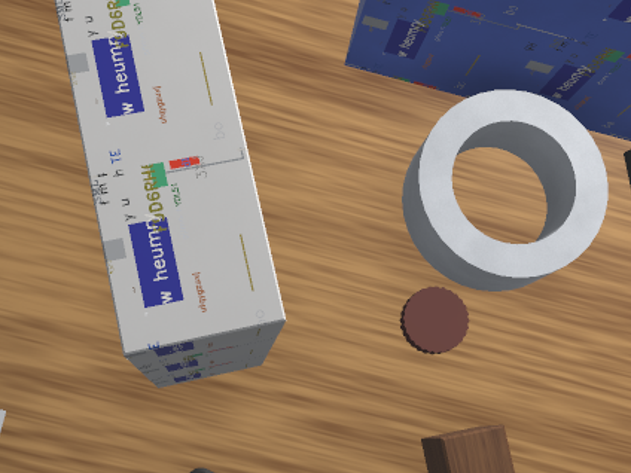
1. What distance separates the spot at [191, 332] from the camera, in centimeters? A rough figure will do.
The depth is 33 centimetres.
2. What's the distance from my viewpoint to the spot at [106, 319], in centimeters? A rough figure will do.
Approximately 52 centimetres.
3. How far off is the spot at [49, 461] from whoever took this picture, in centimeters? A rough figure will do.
I'd say 50 centimetres.
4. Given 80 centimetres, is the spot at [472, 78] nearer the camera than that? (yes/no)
Yes.
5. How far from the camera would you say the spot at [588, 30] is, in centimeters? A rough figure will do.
Somewhere near 47 centimetres.
